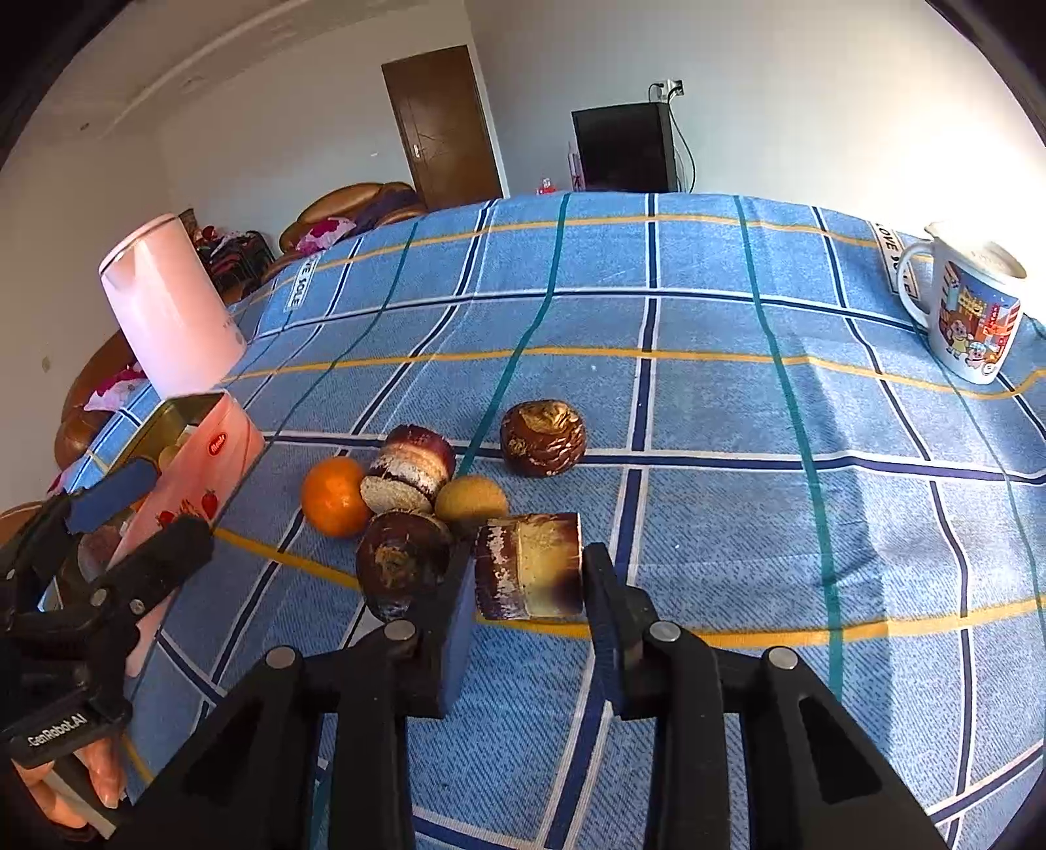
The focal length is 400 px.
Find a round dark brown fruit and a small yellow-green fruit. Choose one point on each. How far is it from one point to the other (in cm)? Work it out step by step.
Round dark brown fruit: pixel (543, 437), depth ≈ 16.4 cm
Small yellow-green fruit: pixel (471, 501), depth ≈ 14.3 cm
Difference in the image plane ≈ 3.6 cm
Depth difference = 16.4 - 14.3 = 2.1 cm
Distance = √(difference in the image plane² + depth difference²) = √(3.6² + 2.1²) = 4.2 cm
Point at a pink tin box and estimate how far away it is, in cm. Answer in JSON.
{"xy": [197, 471], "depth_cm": 18.3}
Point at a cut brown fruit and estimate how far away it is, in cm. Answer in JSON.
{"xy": [409, 468], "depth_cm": 15.1}
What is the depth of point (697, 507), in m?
0.146
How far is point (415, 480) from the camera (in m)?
0.149
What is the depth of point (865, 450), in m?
0.139
